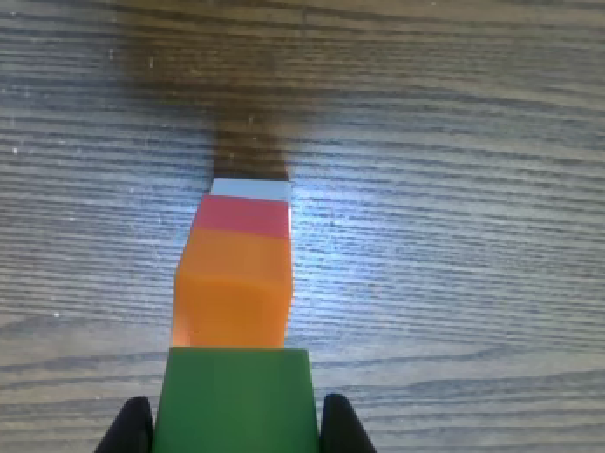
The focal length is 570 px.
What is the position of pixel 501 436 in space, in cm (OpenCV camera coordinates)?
(7.9, 8.5, 23.8)

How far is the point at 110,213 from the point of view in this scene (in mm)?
195

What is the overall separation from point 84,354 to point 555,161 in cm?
18.3

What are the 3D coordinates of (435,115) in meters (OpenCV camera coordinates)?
(0.041, -0.035, 0.189)

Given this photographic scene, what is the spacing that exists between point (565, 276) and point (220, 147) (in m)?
0.129

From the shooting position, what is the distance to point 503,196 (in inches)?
7.89

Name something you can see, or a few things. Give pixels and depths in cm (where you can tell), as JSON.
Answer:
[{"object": "orange cube", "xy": [232, 291], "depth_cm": 12.5}, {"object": "green cube", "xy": [232, 445], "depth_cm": 8.2}, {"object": "white cube", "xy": [250, 192]}]

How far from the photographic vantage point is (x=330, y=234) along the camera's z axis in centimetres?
20.2

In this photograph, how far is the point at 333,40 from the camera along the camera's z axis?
0.179 meters

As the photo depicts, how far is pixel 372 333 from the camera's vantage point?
0.218 metres

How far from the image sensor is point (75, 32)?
0.568 feet

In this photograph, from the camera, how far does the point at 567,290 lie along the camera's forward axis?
214 millimetres

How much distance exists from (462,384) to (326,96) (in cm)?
12.3

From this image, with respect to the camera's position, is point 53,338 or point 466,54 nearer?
point 466,54

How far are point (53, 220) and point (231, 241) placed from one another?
0.301ft

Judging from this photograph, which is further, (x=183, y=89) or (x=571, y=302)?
(x=571, y=302)

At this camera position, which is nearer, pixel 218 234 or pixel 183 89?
pixel 218 234

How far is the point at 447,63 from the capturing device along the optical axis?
0.603 feet
